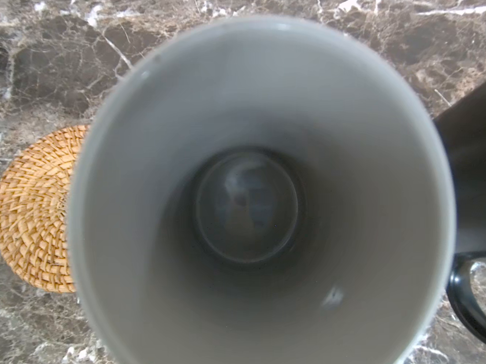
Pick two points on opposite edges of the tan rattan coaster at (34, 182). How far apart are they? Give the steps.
Real size: about 9.2 cm
Edges: (30, 284), (41, 138)
Size in pixels = sqrt((41 - 30)^2 + (284 - 138)^2) = 146 px
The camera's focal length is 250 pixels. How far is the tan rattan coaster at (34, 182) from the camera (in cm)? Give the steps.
Depth = focal length * real size / size in pixels = 250 * 9.2 / 146 = 15.8 cm
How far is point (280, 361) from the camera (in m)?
0.061
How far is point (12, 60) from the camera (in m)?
0.188
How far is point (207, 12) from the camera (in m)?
0.204
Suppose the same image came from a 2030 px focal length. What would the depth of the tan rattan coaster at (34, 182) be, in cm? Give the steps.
Depth = focal length * real size / size in pixels = 2030 * 9.2 / 146 = 127.9 cm
